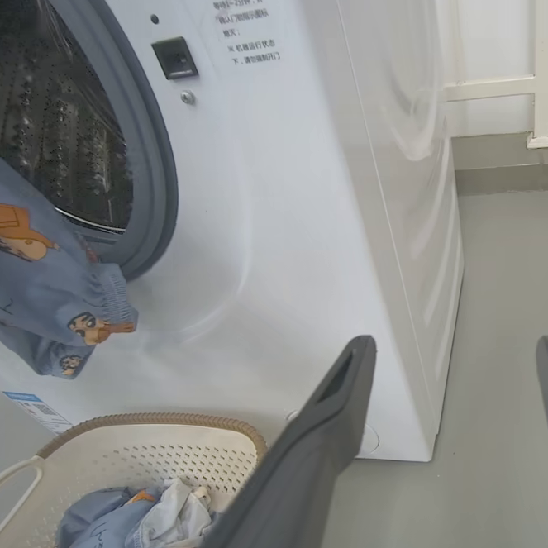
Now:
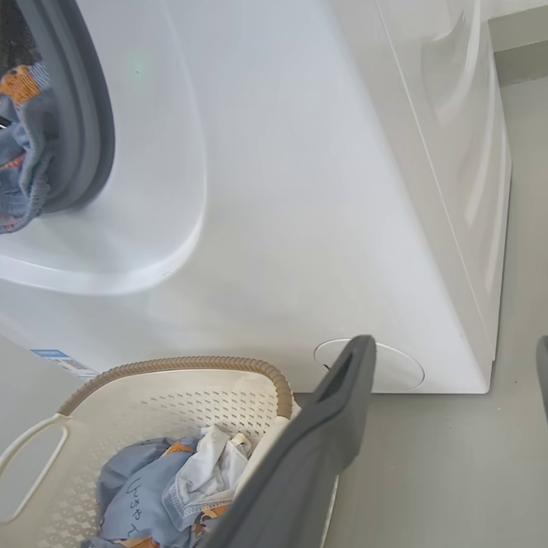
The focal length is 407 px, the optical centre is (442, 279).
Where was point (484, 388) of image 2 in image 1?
[428, 457]
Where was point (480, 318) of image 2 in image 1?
[429, 396]
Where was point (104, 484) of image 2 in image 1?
[65, 528]
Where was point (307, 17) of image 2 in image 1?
[343, 205]
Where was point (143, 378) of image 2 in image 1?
[122, 428]
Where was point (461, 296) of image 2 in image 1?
[416, 378]
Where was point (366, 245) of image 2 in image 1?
[351, 335]
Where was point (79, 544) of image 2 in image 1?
out of view
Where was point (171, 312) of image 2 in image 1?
[169, 372]
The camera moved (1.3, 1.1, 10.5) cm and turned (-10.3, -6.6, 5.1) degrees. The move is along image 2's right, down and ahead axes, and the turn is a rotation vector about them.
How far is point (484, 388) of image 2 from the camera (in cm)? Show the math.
Same point in image 1: (428, 457)
Lens distortion: small
With the camera's turn undone = (428, 457) rotated by (10.3, 6.6, -5.1) degrees = (486, 374)
Shift in y = 374 - 388 = -14 px
Pixels from centre = 374 - 279 = 95 px
Depth = (focal length · move down - pixels from centre · move ahead) / shift = (407 · 1.1 - 95 · 10.5) / (-14) = (447.7 - 997.5) / (-14) = -549.8 / (-14) = 39.3 cm
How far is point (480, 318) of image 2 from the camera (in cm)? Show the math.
Same point in image 1: (429, 396)
Lens distortion: small
With the camera's turn undone = (429, 396) rotated by (10.3, 6.6, -5.1) degrees = (483, 319)
Shift in x = 483 - 480 = 3 px, too small to triangulate
Depth ≈ 38.0 cm
